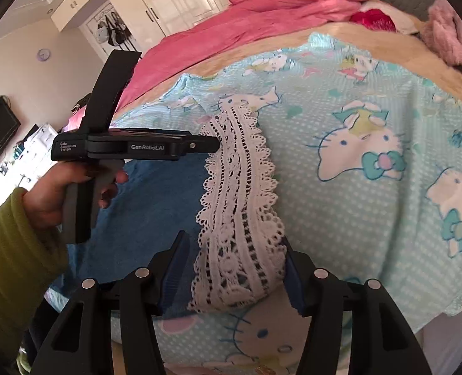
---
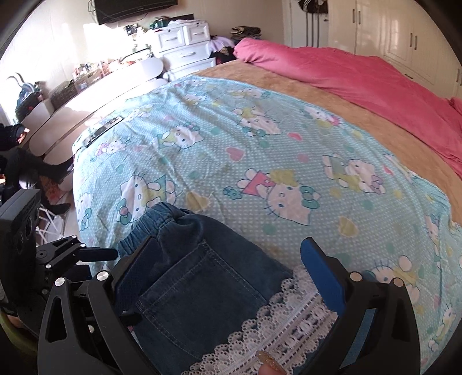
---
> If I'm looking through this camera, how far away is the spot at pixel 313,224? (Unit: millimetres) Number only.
212
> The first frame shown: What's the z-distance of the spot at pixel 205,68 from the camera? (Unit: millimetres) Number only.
518
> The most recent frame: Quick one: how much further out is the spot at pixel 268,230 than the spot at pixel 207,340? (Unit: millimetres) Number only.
94
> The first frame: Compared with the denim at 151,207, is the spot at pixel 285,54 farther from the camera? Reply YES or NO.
YES
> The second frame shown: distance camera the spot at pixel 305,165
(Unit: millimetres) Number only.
275
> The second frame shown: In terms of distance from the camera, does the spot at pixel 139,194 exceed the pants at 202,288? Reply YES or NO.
YES
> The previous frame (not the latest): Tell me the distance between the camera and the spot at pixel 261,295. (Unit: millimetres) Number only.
94
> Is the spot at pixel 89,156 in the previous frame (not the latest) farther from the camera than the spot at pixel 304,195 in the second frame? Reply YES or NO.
NO
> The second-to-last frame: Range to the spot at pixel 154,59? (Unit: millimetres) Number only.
643
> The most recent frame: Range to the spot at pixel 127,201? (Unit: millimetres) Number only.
256
